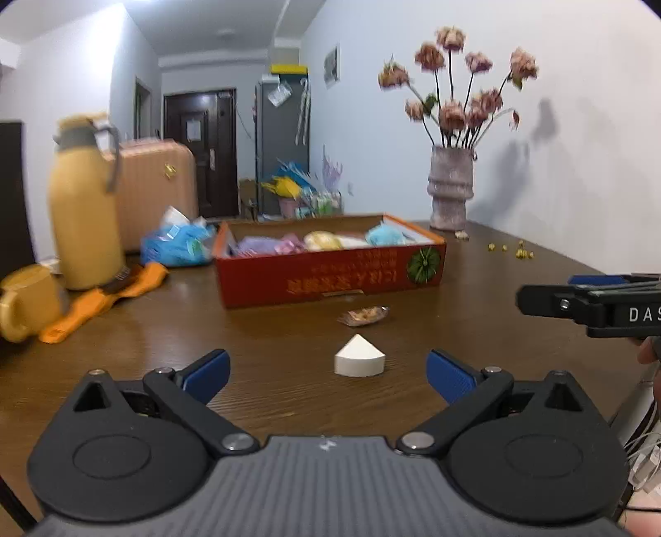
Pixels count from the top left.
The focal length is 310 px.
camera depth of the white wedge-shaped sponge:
267 mm
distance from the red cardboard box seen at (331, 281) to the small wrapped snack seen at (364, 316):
77 mm
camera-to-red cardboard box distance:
407 mm
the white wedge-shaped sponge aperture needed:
40 mm
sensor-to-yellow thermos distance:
392 mm
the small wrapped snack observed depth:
353 mm
